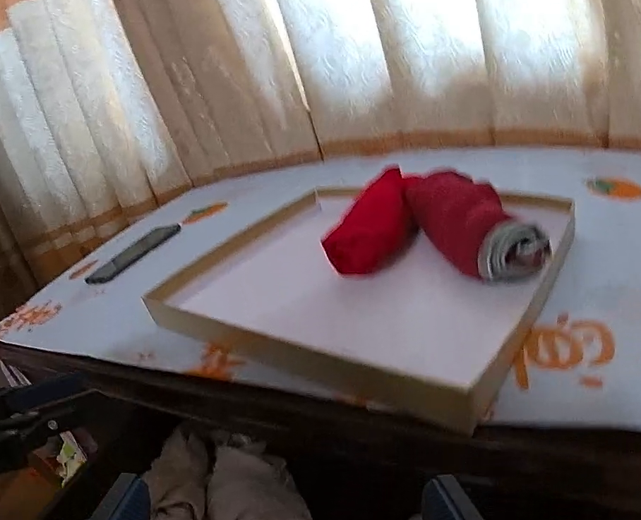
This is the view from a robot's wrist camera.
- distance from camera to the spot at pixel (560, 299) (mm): 251
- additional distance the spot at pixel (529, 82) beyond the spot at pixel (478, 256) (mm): 284
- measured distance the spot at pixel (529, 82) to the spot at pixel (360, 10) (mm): 274
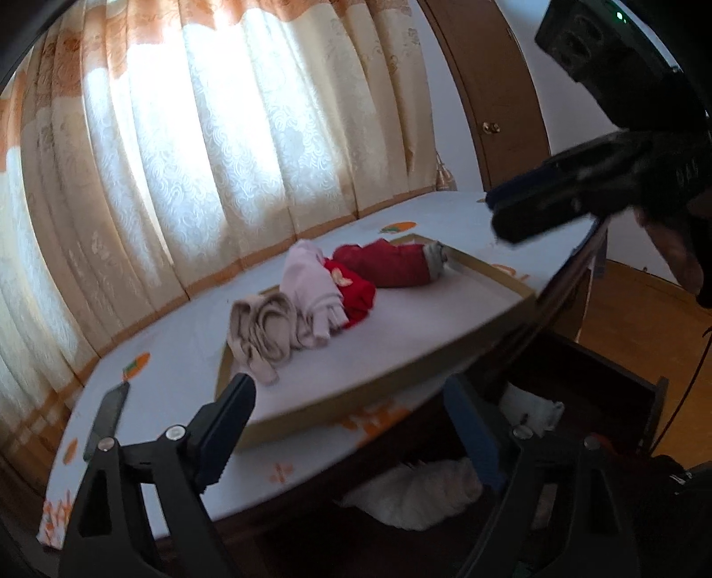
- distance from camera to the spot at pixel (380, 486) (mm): 231
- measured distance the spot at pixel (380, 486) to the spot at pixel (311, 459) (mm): 115
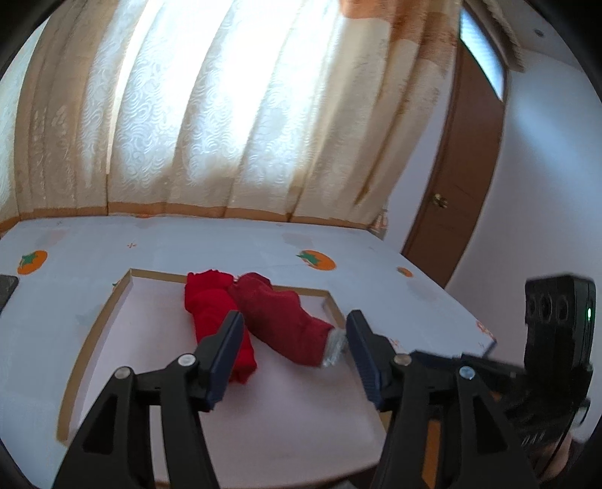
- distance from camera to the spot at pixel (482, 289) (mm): 1289
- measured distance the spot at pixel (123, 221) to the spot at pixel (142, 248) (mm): 141
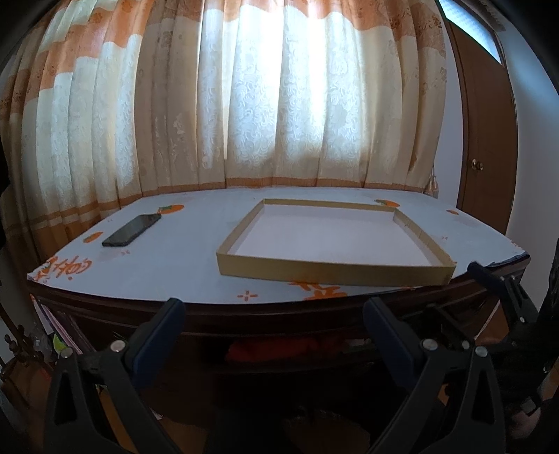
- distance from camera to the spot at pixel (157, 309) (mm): 195
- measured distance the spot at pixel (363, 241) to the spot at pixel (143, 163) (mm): 738
